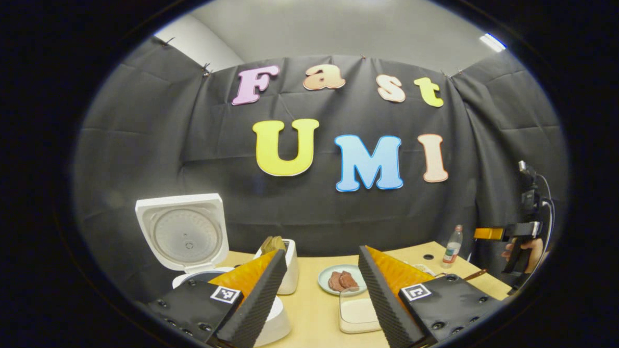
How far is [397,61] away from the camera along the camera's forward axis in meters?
0.759

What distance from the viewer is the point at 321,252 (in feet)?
2.725

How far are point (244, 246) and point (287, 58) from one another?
141.3 cm

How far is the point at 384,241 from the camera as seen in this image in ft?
2.585

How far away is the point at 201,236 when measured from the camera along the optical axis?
0.378m

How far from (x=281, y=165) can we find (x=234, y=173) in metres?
0.280

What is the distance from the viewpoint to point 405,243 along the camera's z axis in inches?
30.00

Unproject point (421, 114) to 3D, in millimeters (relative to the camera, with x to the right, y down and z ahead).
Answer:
(638, -401, 742)

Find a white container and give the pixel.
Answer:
(357, 314)

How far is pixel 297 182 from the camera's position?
0.840 m

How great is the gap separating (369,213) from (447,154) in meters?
0.609

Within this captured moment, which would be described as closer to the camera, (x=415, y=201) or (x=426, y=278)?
(x=426, y=278)

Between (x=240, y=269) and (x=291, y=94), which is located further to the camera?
(x=291, y=94)

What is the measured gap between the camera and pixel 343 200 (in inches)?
32.20

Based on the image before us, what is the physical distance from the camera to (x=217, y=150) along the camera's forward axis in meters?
0.874

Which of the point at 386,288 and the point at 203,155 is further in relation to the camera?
the point at 203,155

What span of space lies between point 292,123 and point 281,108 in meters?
0.124

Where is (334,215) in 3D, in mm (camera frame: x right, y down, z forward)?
(127, 240, 822)
